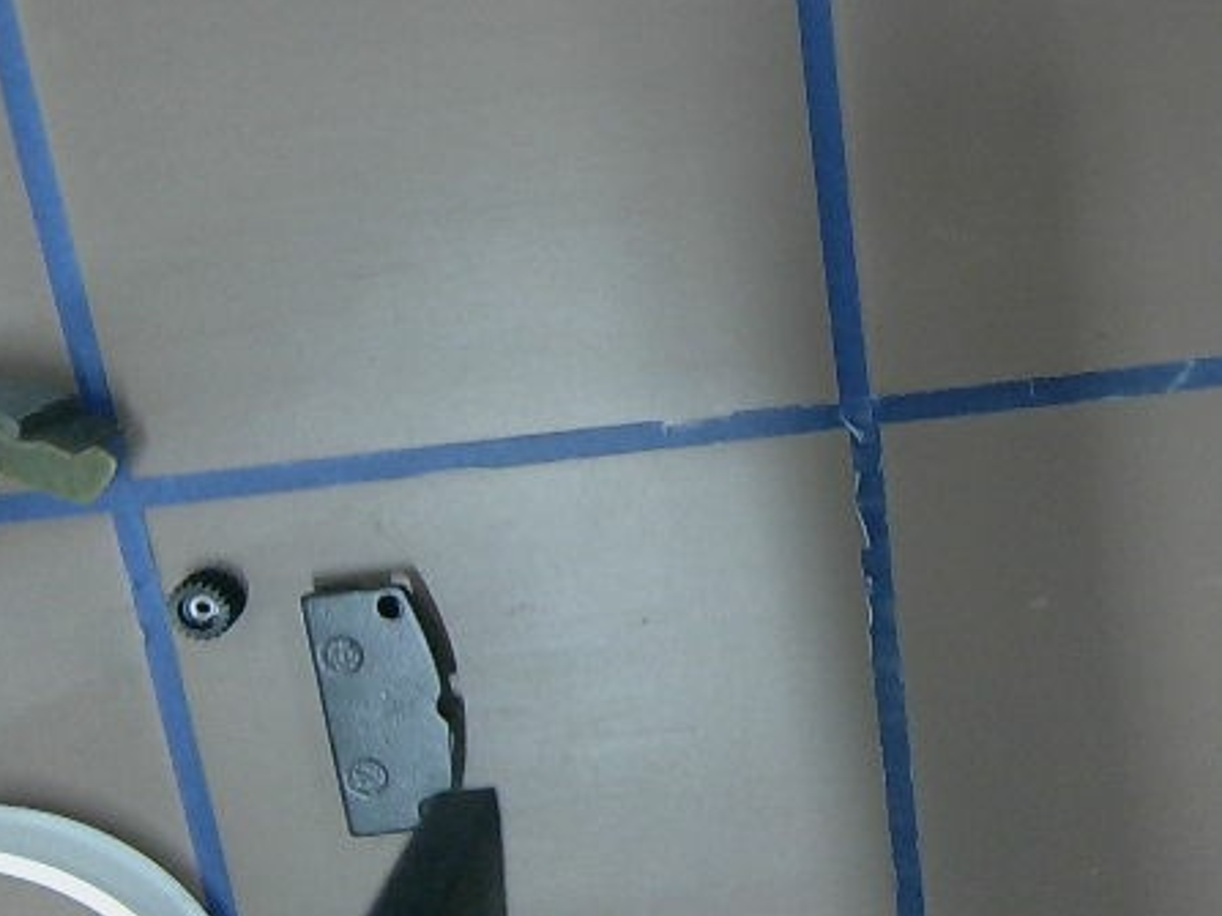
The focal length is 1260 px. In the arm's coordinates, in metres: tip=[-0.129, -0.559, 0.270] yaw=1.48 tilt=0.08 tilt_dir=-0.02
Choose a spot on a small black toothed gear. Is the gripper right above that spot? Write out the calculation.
Small black toothed gear: pixel (211, 597)
Spot straight below the gripper: (814, 382)
Offset right in the image ≈ -0.197 m
Offset up in the image ≈ -0.068 m
Image right, in the arm's axes = (cos(yaw), sin(yaw)) = (cos(1.48), sin(1.48)) = (0.091, 0.996)
Image up, in the arm's axes = (-sin(yaw), cos(yaw)) = (-0.996, 0.091)
Move = offset right × image right + offset up × image up = -0.197 × (0.091, 0.996) + (-0.068) × (-0.996, 0.091) = (0.050, -0.202) m
Goal = tip + move = (-0.129, -0.559) + (0.050, -0.202) = (-0.079, -0.761) m
Distance to move = √(0.050² + (-0.202)²) = 0.208 m
Lined up (within 0.02 m)? 0.208 ≥ 0.02, so no
